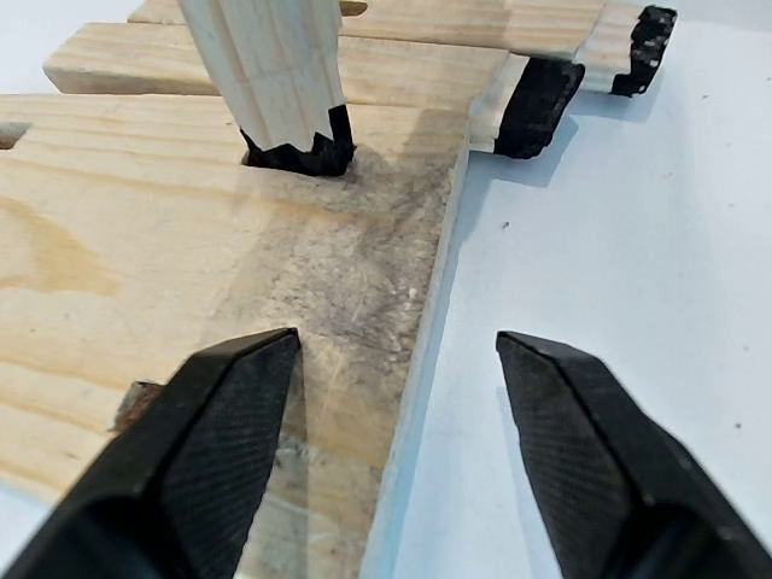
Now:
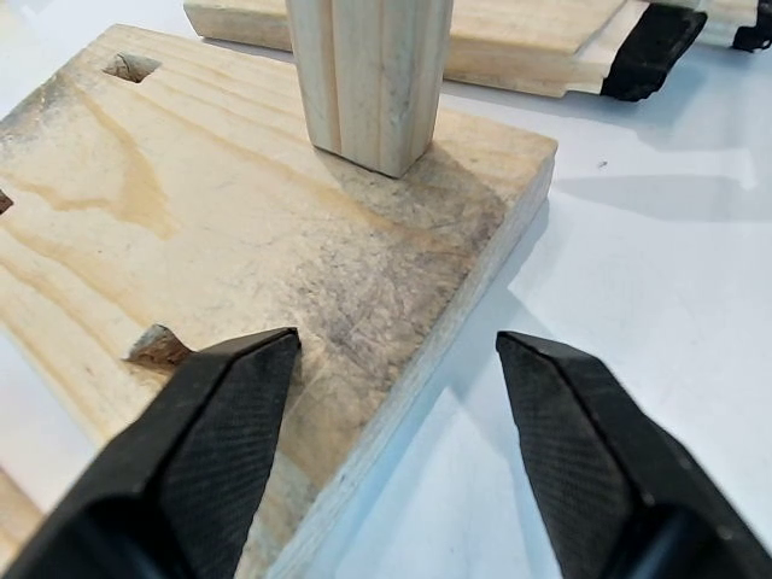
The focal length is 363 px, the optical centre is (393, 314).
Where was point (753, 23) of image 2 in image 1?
[627, 70]
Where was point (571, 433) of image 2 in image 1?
on the gripper
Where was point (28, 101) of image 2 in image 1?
out of view
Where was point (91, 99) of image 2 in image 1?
out of view
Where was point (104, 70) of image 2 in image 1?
out of view
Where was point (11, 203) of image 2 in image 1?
out of view
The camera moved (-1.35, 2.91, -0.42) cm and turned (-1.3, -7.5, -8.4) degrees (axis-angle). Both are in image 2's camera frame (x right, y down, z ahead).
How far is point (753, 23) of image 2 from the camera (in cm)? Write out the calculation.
Match in image 1: (627, 70)
Lens distortion: too large to triangulate
Estimated depth ~ 14.1 cm
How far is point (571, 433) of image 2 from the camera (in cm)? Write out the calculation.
Match in image 1: it moves with the camera, so can't triangulate
Estimated depth ~ 6.3 cm
